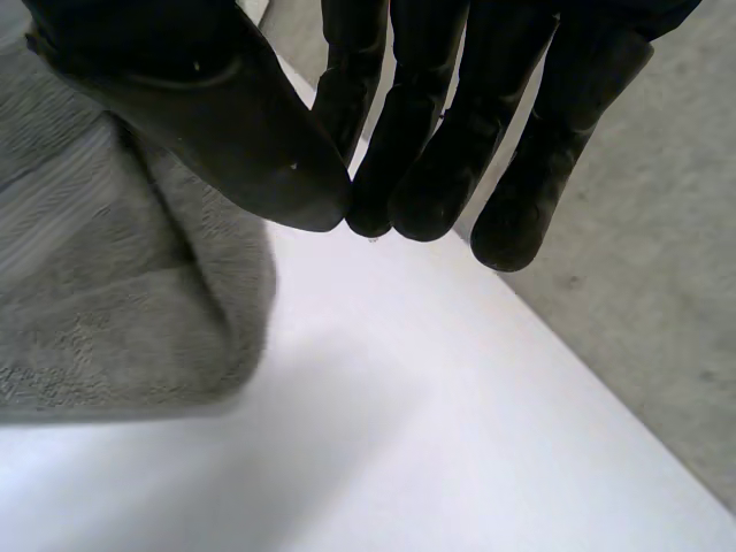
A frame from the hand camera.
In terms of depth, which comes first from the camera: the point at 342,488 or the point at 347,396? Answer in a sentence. From the camera's viewpoint, the closer of the point at 342,488 and the point at 347,396 is the point at 342,488.
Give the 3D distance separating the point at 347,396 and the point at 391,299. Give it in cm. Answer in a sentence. A string stretched from the point at 347,396 to the point at 391,299 would measure 14.9 cm.
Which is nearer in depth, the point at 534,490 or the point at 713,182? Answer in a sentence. When the point at 534,490 and the point at 713,182 are compared by distance to the camera, the closer is the point at 534,490.
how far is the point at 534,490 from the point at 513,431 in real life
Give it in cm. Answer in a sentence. distance from the point at 513,431 to the point at 534,490 is roughly 5.9 cm
